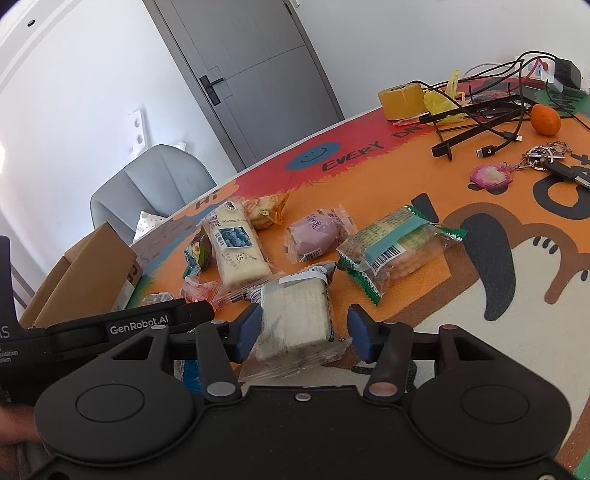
<question>How far off is the purple bun pack located at (313, 235) from whoever took this picture?</question>
<answer>8.4 inches</answer>
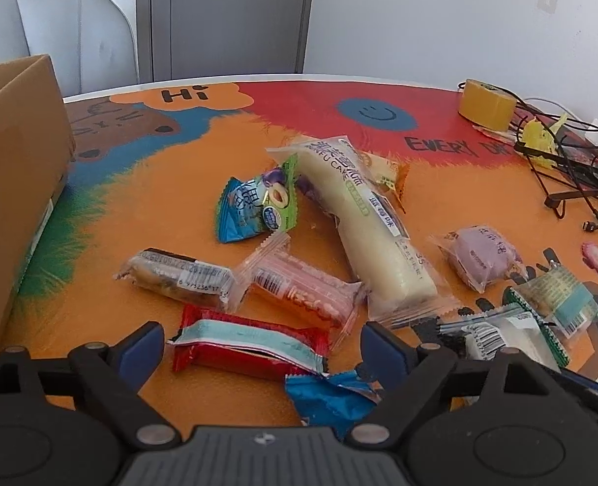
<question>How far off is the red snack pack located at (248, 346) from whoever took this picture?</question>
<answer>5.6 inches</answer>
